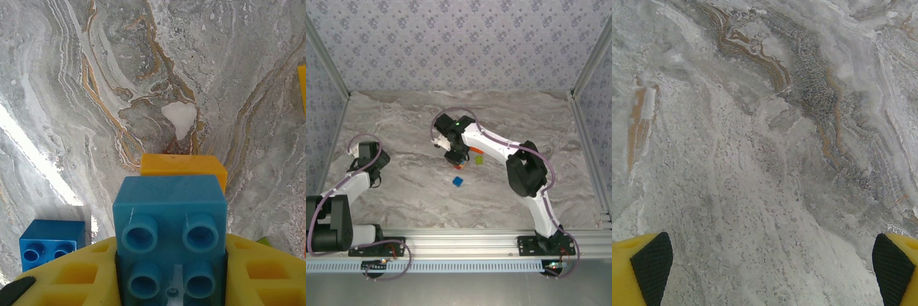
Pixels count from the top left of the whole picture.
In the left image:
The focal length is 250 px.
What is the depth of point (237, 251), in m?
0.075
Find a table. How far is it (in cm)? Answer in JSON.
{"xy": [58, 95], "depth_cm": 13.2}
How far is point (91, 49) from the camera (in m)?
0.126
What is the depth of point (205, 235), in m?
0.073
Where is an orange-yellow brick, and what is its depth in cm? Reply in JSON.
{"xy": [183, 164], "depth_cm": 10.2}
